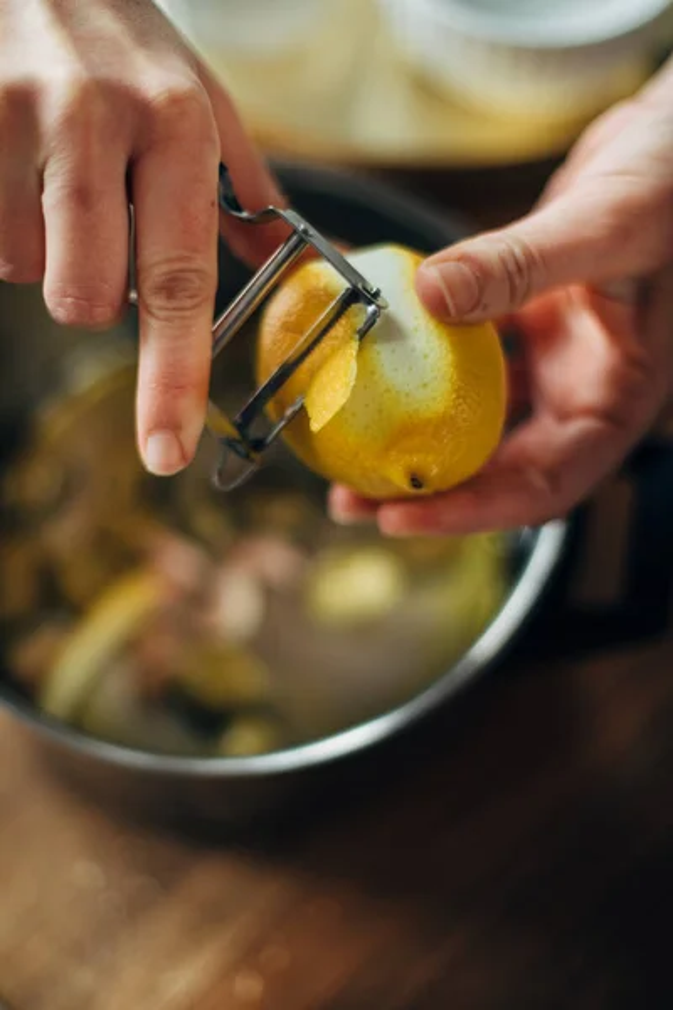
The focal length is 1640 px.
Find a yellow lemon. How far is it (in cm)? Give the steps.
Position in the image: (386, 381)
Edges: (281, 287), (476, 468)
Apparent span = √((476 - 281)² + (468 - 287)²) = 266 px
Actual span ≈ 6.3 cm
Depth = focal length × actual span / apparent span = 1640 × 6.3 / 266 = 38.8 cm
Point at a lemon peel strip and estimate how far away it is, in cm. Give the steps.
Position in the image: (332, 386)
Edges: (312, 430), (355, 337)
Apparent span = √((355 - 312)² + (430 - 337)²) = 102 px
Actual span ≈ 2.4 cm
Depth = focal length × actual span / apparent span = 1640 × 2.4 / 102 = 38.6 cm
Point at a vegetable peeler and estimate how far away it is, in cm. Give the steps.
Position in the image: (243, 307)
Edges: (233, 489), (303, 219)
Apparent span = √((303 - 233)² + (489 - 219)²) = 279 px
Actual span ≈ 6.5 cm
Depth = focal length × actual span / apparent span = 1640 × 6.5 / 279 = 38.2 cm
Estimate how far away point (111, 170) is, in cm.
36.8
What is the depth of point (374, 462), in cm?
39.3
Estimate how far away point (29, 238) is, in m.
0.380
